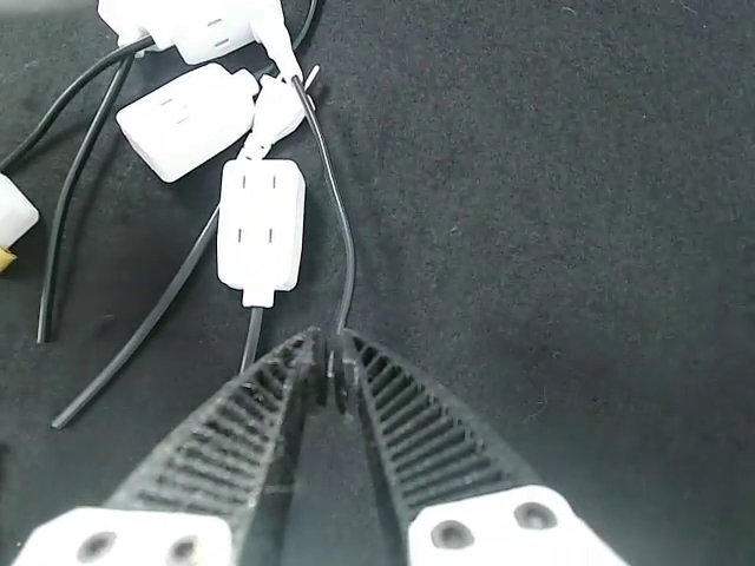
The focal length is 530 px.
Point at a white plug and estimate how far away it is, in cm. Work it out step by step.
Pixel: (184, 123)
Edges: (137, 151), (255, 81)
Size in pixels = √((255 - 137)² + (151 - 81)²) = 137 px
Physical size ≈ 5.6 cm
Distance from the camera = focal length × physical size / size in pixels = 530 × 5.6 / 137 = 21.7 cm
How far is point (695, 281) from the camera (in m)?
0.206
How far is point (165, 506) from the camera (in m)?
0.082
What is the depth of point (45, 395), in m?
0.210
